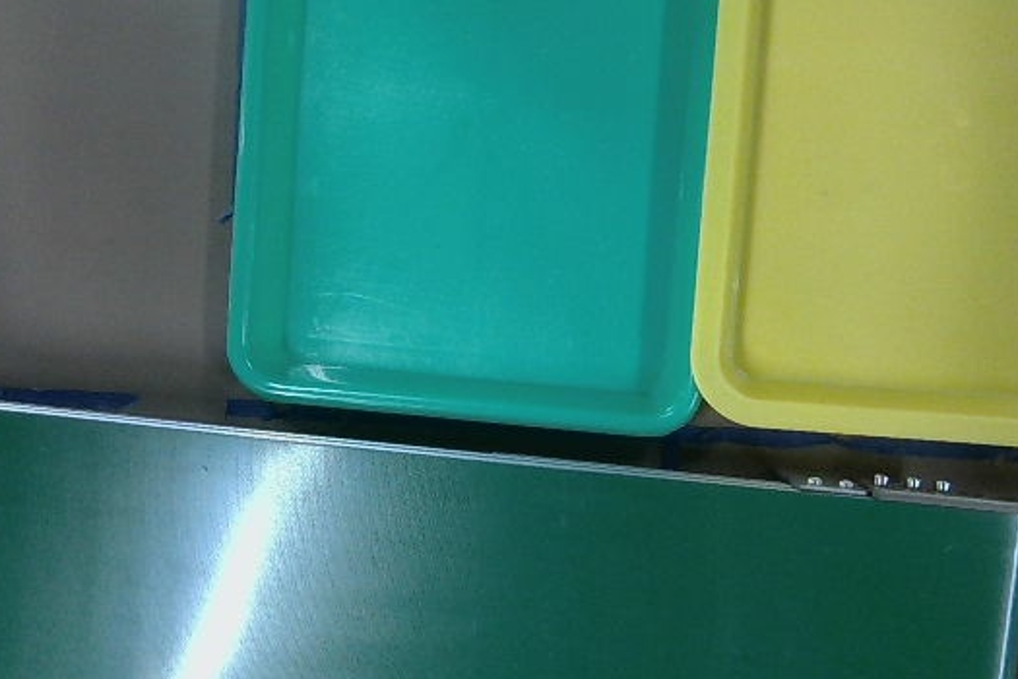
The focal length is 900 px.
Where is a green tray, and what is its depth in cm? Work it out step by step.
Location: (472, 160)
Opposite edges: (239, 163), (700, 187)
Apparent span = √((700 - 239)² + (187 - 163)²) = 462 px
Real span ≈ 24.1 cm
Depth = focal length · real span / apparent span = 900 · 24.1 / 462 = 46.9 cm
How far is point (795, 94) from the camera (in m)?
0.470
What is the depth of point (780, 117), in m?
0.471
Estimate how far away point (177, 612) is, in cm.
44.2
